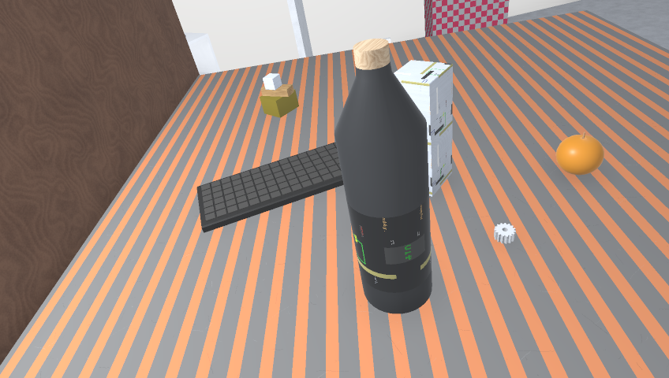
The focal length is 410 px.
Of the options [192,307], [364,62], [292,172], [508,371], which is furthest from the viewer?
[292,172]

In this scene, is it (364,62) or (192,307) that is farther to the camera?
(192,307)

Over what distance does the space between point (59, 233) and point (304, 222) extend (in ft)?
1.30

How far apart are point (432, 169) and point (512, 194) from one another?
0.13 metres

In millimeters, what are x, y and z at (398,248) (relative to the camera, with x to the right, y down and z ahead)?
(66, 62, 428)

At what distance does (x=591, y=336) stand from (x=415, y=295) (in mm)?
185

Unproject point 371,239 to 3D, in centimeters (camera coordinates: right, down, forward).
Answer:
(3.8, 5.3, 42.9)

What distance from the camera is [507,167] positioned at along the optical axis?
0.69 meters

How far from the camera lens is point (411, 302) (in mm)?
485

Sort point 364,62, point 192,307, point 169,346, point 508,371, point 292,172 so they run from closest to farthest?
1. point 364,62
2. point 508,371
3. point 169,346
4. point 192,307
5. point 292,172

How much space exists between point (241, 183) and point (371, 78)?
458mm

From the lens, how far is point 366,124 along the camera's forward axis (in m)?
0.36

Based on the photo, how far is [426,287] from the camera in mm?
488

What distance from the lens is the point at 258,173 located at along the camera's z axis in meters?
0.77

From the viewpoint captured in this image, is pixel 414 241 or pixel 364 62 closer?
pixel 364 62

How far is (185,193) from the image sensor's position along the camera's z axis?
2.574 ft

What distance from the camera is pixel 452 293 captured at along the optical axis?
1.658 feet

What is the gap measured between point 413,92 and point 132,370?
19.76 inches

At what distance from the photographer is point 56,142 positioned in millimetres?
680

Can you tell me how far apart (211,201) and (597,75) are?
85.1cm

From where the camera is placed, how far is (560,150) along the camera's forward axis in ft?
2.07

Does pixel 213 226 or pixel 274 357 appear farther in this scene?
pixel 213 226

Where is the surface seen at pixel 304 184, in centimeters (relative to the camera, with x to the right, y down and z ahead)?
(-5.1, -0.8, 71.3)
